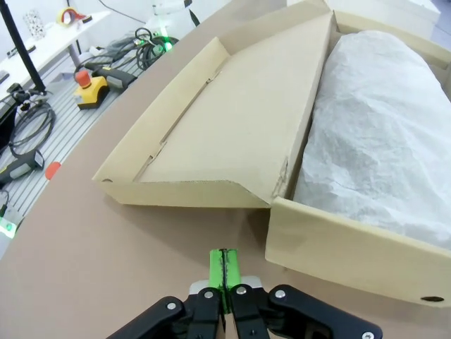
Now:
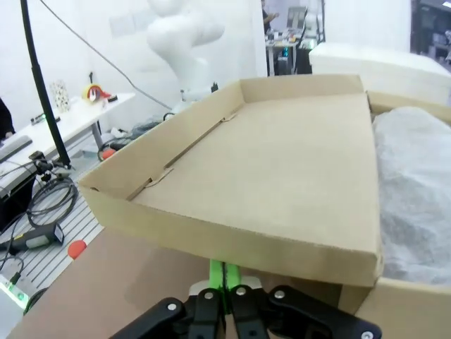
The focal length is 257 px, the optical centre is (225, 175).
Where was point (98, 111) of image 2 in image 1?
[73, 33]
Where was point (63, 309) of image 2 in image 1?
[41, 230]
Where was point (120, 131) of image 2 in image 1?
[98, 48]
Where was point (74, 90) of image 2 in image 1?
[48, 16]
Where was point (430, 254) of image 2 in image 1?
[369, 182]
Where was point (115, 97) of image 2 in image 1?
[90, 17]
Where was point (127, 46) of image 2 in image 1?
out of view
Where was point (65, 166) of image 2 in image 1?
[41, 93]
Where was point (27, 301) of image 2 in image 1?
[14, 230]
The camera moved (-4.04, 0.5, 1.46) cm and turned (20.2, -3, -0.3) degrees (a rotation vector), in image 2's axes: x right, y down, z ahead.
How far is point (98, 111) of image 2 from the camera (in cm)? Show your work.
Match in image 1: (73, 33)
Lens distortion: too large to triangulate
Estimated depth ≈ 107.3 cm
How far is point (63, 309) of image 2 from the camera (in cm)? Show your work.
Match in image 1: (41, 230)
Lens distortion: too large to triangulate
Estimated depth ≈ 23.6 cm
